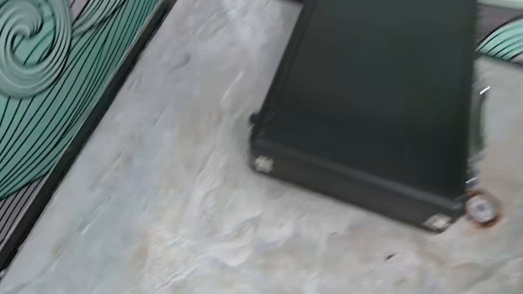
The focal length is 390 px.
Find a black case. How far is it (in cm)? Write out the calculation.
Location: (360, 122)
Opposite edges: (281, 61), (468, 116)
Apparent span = sqrt((468 - 281)^2 + (116 - 61)^2) = 195 px
Physical span: about 19.3 cm
Depth = focal length * physical span / apparent span = 390 * 19.3 / 195 = 38.6 cm
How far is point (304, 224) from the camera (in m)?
0.38
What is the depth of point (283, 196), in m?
0.39
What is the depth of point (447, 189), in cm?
34.3
